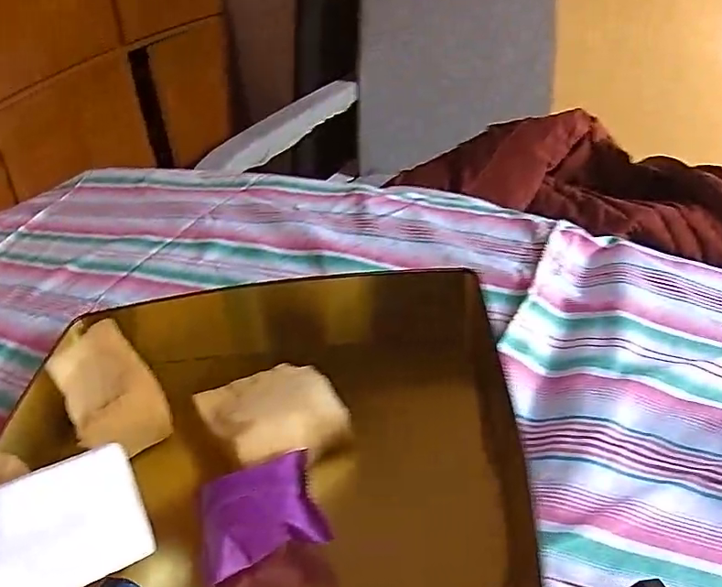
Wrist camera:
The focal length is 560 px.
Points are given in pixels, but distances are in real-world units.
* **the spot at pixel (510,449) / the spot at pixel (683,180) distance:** 438 mm
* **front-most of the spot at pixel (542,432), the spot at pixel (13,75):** the spot at pixel (542,432)
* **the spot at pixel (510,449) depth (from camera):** 240 mm
